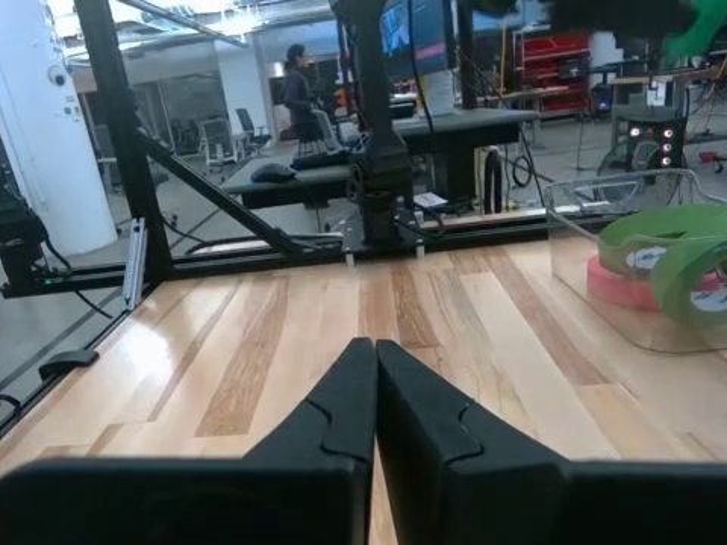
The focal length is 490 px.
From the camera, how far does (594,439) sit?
34.9cm

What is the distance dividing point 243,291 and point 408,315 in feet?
0.856

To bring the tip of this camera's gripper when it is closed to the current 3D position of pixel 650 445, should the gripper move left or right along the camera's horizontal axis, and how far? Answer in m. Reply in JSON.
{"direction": "right", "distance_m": 0.187}

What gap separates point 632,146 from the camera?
15.599ft

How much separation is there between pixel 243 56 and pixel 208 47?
0.334 meters

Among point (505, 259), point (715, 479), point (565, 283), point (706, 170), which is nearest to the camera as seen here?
point (715, 479)

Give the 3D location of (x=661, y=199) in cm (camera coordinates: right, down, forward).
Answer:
(35.0, -8.7, 60.5)

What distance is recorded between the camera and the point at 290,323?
22.85 inches

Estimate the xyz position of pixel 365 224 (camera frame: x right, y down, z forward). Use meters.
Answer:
(0.002, -0.073, 0.762)

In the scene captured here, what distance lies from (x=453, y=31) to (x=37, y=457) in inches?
39.66

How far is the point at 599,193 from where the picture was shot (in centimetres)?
67.3

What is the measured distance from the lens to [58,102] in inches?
144.14

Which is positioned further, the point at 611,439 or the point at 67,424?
the point at 67,424

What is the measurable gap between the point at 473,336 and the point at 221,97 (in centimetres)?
485.8

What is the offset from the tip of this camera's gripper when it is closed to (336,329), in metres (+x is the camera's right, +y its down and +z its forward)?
(-0.033, 0.044, 0.440)

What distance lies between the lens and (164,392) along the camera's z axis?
461 millimetres

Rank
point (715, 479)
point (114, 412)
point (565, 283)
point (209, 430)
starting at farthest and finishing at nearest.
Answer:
point (565, 283) → point (114, 412) → point (209, 430) → point (715, 479)

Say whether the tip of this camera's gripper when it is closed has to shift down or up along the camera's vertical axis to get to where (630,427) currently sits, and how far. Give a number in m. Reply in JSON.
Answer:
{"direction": "down", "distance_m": 0.090}

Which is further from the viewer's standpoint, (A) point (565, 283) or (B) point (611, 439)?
(A) point (565, 283)

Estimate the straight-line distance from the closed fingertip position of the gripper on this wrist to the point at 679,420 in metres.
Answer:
0.343

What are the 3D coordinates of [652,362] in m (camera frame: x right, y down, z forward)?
(0.241, 0.076, 0.428)

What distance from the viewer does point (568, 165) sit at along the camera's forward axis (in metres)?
4.793

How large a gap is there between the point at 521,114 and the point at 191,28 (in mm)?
4304

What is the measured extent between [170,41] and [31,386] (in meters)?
4.866

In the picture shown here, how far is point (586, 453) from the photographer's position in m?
0.338

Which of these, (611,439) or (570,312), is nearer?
(611,439)

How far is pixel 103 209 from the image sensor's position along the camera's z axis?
13.285 ft
